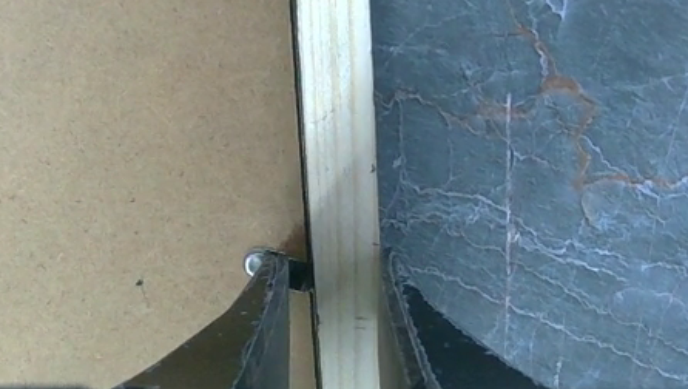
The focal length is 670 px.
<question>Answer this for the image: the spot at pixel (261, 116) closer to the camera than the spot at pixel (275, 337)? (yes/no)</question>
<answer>no</answer>
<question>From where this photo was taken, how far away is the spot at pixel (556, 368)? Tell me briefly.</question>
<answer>The spot at pixel (556, 368) sits 183 mm from the camera.</answer>
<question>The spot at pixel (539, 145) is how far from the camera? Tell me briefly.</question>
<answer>From the viewpoint of this photo, the spot at pixel (539, 145) is 166 mm away.</answer>
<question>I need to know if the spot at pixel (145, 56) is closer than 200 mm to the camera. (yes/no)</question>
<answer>yes</answer>
